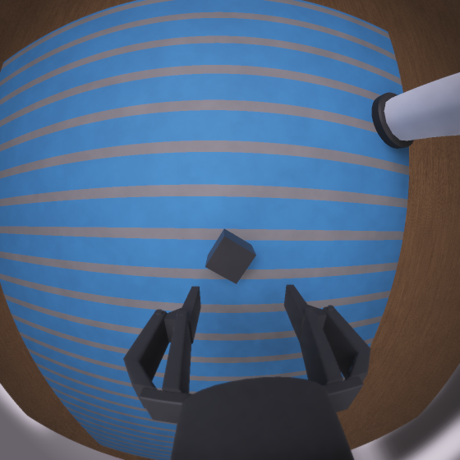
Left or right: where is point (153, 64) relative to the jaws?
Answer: left
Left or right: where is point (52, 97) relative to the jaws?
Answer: left
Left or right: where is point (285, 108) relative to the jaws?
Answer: right
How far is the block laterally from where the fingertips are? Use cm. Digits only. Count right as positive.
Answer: -1.0
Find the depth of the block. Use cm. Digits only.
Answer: 23.3
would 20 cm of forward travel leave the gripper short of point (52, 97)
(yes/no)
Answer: no
